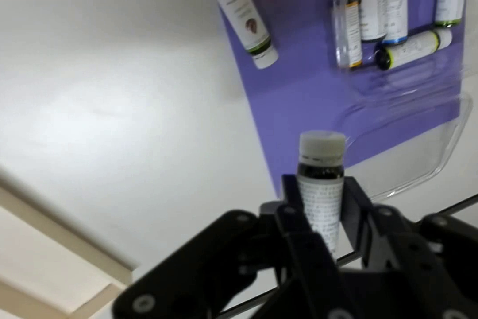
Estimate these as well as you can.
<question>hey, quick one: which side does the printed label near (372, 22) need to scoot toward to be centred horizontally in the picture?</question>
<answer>Left.</answer>
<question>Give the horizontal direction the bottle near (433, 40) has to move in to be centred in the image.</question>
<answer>Left.</answer>
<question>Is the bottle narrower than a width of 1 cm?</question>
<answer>No.</answer>
